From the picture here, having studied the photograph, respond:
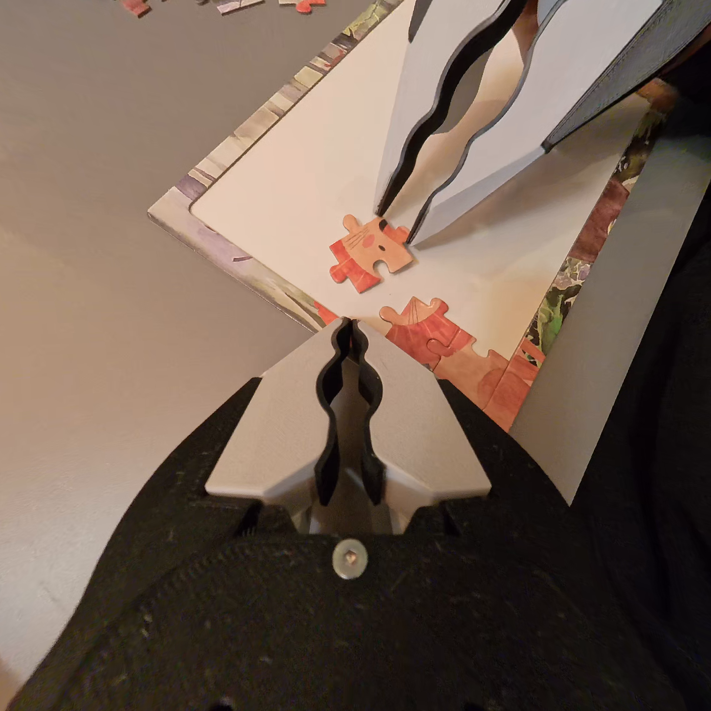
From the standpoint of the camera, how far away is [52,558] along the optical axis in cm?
11.9

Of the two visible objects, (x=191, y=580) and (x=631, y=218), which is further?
(x=631, y=218)

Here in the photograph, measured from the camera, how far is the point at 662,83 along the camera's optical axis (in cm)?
22.5

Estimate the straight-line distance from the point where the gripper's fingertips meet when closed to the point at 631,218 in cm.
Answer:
19.8

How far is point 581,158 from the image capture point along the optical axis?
200mm

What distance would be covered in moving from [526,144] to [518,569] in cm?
13.8

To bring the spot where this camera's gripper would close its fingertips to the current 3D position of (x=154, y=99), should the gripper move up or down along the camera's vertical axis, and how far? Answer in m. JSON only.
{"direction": "up", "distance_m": 0.134}

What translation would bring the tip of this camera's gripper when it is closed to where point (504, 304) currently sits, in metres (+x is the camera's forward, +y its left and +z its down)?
(0.017, -0.085, -0.014)

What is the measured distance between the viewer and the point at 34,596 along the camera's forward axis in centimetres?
11.6

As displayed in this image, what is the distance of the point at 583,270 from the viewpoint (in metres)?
0.181

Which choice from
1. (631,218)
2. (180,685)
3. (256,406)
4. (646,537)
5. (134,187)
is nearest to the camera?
(180,685)

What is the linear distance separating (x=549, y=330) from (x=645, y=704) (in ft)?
0.525

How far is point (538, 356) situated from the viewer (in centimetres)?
16.4

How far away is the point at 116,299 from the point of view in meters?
0.146

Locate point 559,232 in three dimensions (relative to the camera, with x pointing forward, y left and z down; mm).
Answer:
(185, -127, -76)

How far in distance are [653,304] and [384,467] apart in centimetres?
21.3

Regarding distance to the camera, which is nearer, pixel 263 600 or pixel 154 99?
pixel 263 600

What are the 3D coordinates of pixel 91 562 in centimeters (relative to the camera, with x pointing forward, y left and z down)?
(12.1, 10.7, 8.4)

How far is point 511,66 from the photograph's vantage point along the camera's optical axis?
0.211m

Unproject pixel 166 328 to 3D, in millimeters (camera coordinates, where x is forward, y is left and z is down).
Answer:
(146, 92, -13)

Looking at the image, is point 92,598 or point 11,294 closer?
point 92,598

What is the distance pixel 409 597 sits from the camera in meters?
0.046

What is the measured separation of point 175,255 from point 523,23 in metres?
0.194

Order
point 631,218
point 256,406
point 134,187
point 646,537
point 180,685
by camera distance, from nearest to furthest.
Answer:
1. point 180,685
2. point 256,406
3. point 646,537
4. point 134,187
5. point 631,218

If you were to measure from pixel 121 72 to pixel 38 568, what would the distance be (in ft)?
0.839

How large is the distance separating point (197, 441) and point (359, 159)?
18.0 centimetres

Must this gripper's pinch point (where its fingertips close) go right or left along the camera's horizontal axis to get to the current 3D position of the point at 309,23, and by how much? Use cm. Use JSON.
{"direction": "left", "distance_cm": 3.1}
